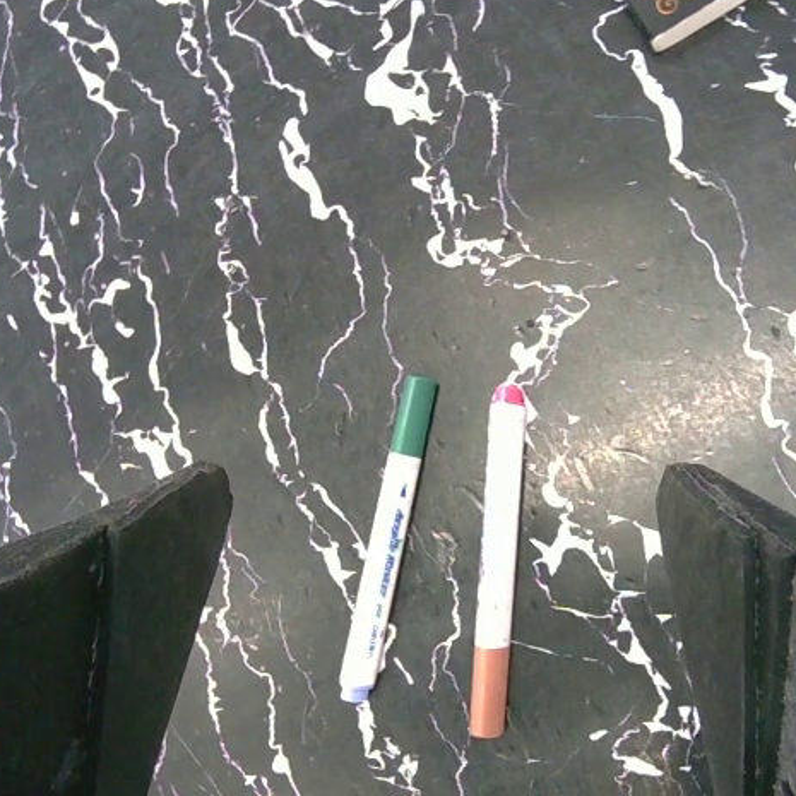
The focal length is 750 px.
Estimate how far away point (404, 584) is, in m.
0.280
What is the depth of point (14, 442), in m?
0.347
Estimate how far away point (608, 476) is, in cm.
26.4
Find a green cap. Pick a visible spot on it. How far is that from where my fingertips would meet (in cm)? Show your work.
Where the fingertips would meet: at (440, 478), depth: about 14.9 cm
Green cap: at (418, 394), depth: about 28.1 cm
Forward = object depth - fingertip depth = 28.1 - 14.9 = 13.2 cm
Right of the fingertips: about -1.6 cm
Down from the fingertips: about -1.6 cm
Distance = sqrt(forward^2 + right^2 + down^2) = sqrt(13.2^2 + (-1.6)^2 + (-1.6)^2) = 13.4 cm
